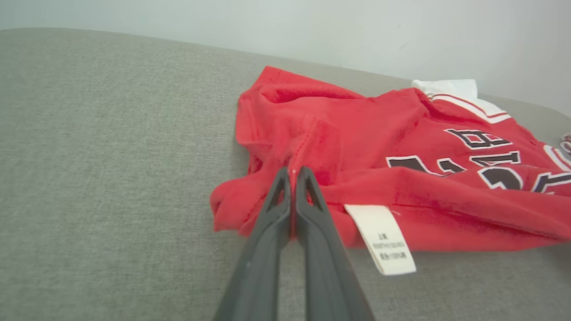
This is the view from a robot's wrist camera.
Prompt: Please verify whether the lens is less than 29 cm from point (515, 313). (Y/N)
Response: Y

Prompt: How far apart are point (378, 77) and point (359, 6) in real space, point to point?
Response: approximately 17.6 cm

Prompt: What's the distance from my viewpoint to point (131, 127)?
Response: approximately 17.6 cm

